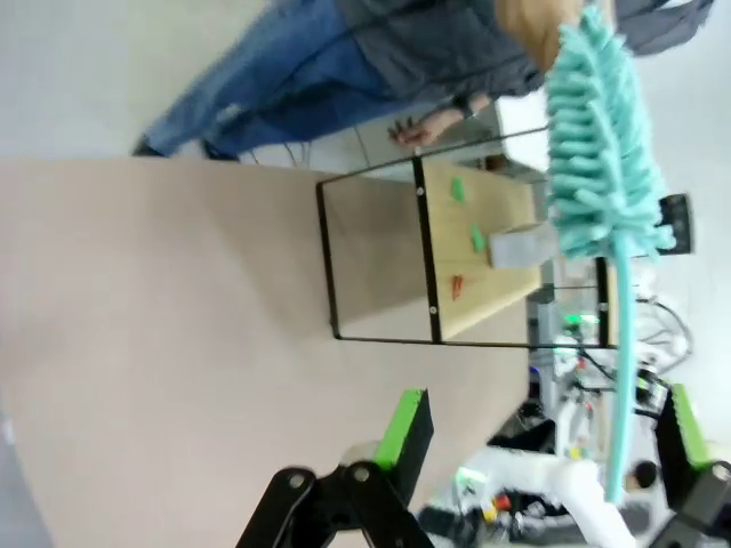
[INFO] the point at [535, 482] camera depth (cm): 89.3
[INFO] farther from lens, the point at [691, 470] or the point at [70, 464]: point at [70, 464]
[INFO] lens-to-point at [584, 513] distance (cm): 78.7
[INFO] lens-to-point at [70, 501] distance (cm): 25.8
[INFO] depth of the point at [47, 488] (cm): 23.9
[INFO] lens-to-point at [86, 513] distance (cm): 27.1
